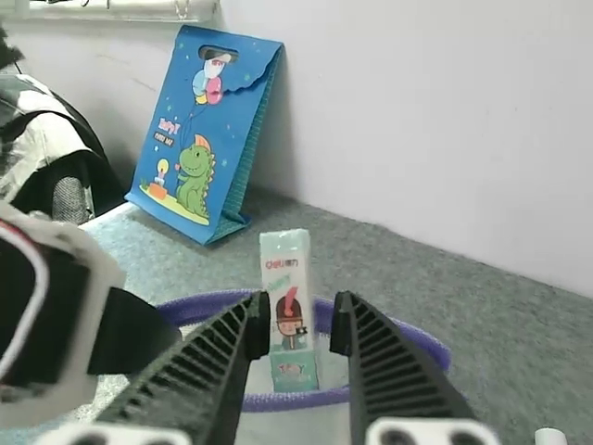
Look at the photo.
1. So how far away from us is point <458, 209> in this picture? I need it in cm. Round it.
about 46 cm
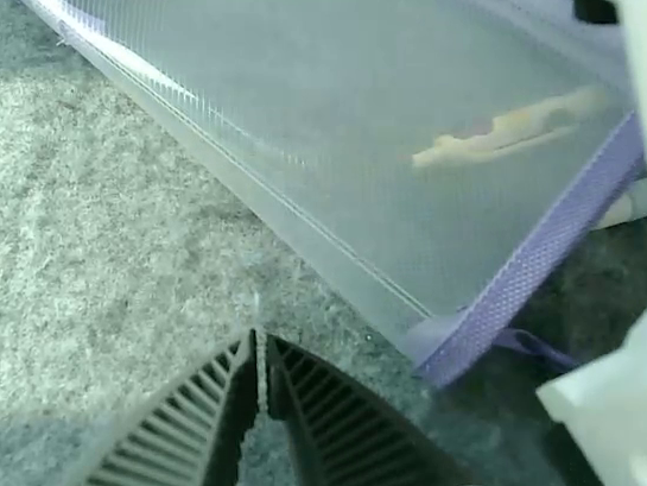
2. So how far away from us is point <594, 115> in this picture? I need it in cm. Round it.
about 20 cm
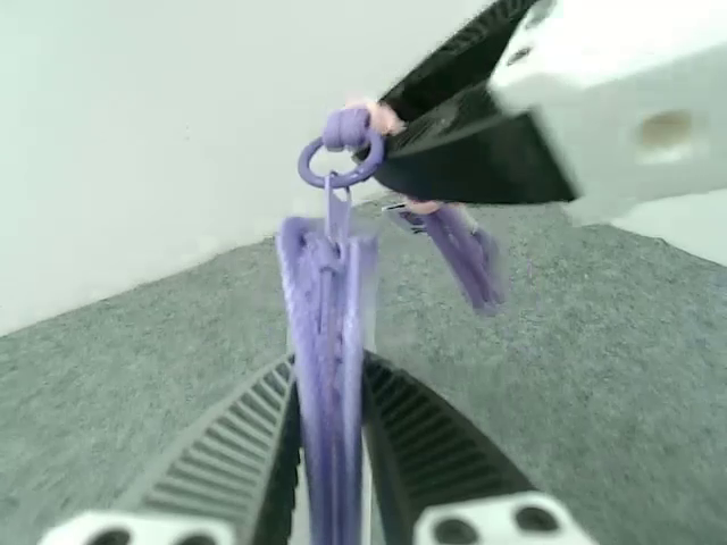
3. So how far away from us is point <153, 67> in this picture? I need it in cm. Round it.
about 44 cm
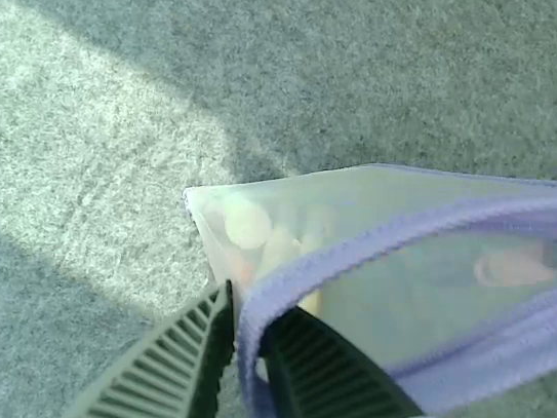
4. So how far away from us is point <274, 110> in this picture? I need it in cm. Round it.
about 32 cm
